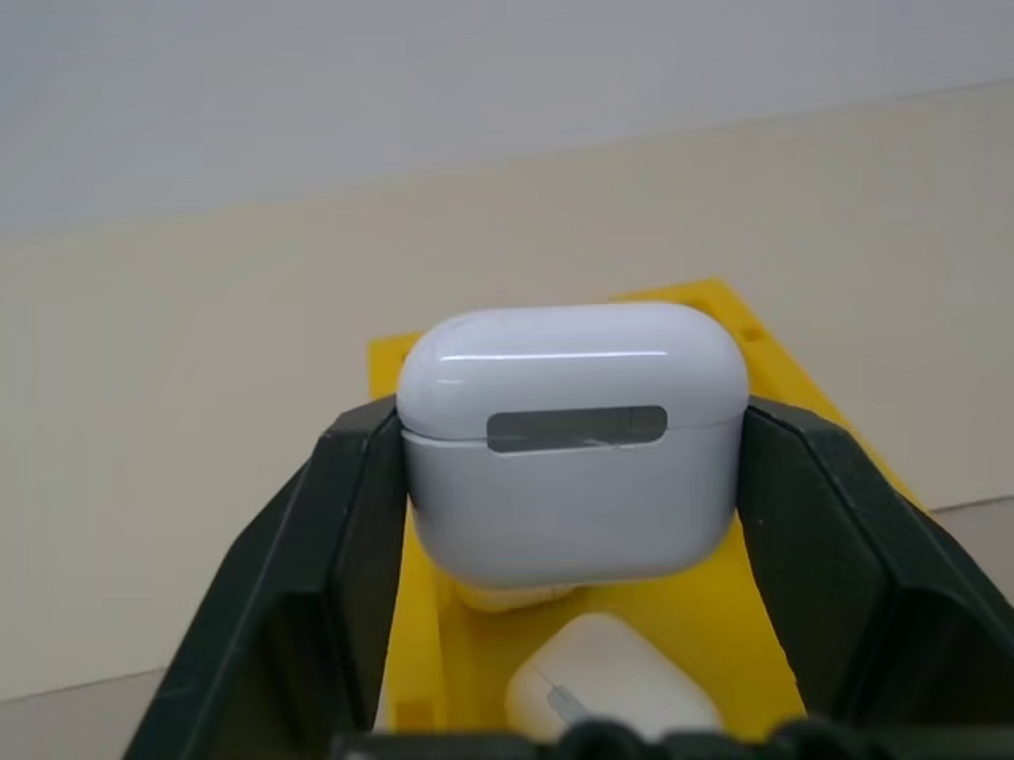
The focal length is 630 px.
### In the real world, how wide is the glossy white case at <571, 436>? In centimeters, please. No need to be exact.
About 5 cm across.

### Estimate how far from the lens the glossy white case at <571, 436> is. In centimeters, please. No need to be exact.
Estimated at 9 cm.

